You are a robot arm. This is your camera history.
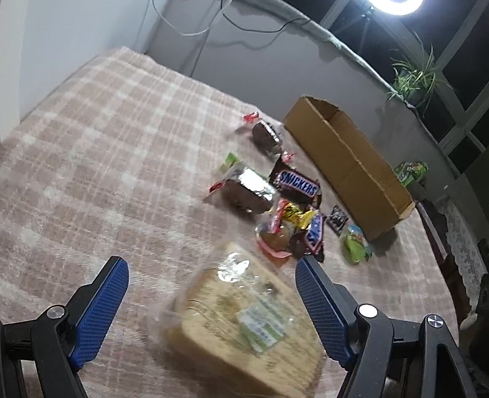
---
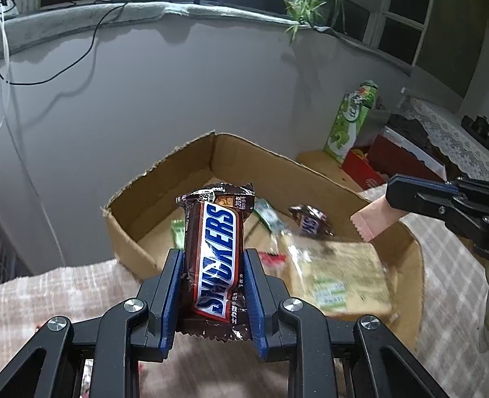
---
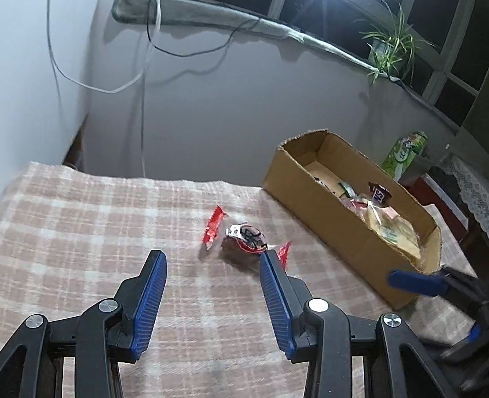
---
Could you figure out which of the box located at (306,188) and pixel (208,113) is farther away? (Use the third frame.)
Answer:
Pixel (208,113)
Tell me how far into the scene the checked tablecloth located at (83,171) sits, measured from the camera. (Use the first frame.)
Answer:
17 centimeters
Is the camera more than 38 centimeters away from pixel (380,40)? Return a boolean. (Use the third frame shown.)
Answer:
True
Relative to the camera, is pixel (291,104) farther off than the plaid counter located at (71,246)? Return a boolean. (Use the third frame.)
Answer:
True
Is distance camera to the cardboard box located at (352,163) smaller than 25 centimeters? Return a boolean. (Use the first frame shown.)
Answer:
False
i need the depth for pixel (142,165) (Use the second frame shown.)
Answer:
61 centimeters
